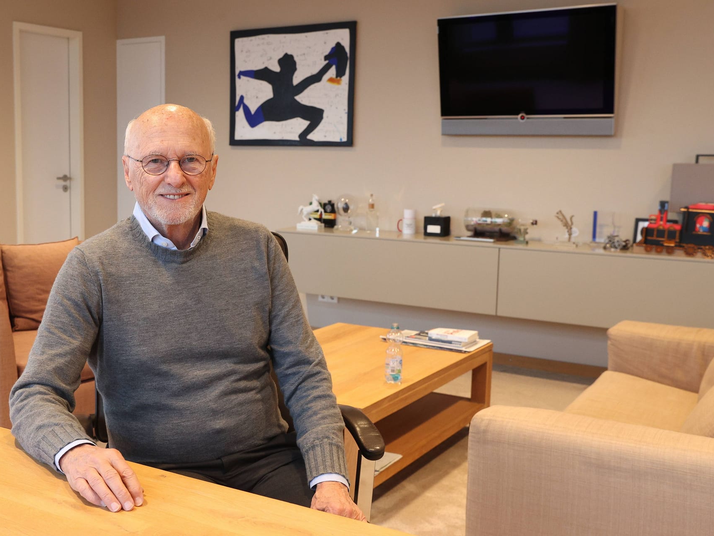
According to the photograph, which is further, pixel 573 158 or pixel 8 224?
pixel 8 224

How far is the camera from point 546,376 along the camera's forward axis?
14.3 ft

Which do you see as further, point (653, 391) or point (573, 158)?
point (573, 158)

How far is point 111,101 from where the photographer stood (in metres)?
5.99

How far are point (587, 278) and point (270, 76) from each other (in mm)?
2657

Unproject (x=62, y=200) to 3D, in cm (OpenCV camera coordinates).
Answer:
(-231, -53, 580)

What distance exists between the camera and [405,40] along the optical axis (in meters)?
4.76

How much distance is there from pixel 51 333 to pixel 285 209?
3939mm

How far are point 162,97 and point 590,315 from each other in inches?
146

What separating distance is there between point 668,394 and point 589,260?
4.64ft

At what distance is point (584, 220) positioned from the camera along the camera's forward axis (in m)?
4.35

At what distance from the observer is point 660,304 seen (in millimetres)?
3798

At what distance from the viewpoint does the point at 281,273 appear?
5.75ft

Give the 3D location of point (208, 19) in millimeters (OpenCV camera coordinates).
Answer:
(-1105, -1847, 5516)

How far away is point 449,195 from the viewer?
4.73 m

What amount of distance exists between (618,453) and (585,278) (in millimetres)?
2494

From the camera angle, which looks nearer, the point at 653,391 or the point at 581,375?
the point at 653,391

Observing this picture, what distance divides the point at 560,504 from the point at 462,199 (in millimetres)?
3214

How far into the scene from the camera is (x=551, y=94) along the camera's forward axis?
4234mm

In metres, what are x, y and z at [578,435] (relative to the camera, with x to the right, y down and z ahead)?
(0.48, 0.37, 1.63)

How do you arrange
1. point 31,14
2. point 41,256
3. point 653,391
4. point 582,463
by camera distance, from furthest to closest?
point 31,14, point 41,256, point 653,391, point 582,463

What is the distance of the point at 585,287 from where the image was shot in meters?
3.96

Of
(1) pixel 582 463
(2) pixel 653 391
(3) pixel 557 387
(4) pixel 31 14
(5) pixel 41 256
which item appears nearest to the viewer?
(1) pixel 582 463
